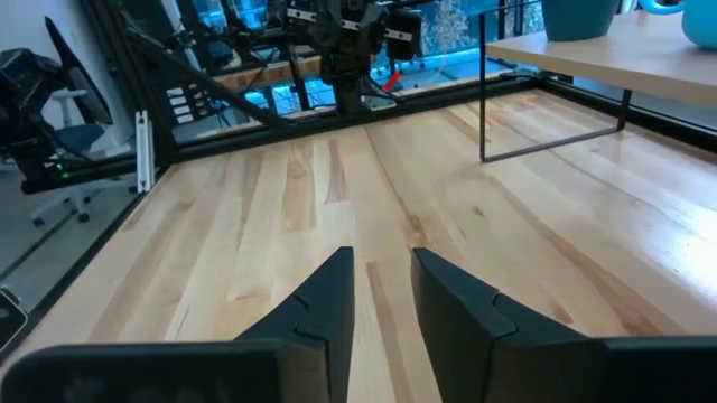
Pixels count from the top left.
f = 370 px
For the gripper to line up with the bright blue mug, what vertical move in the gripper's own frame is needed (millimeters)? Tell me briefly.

76 mm up in the tool frame.

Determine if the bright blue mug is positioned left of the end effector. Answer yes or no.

No

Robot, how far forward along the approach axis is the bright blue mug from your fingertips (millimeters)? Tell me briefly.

164 mm more.

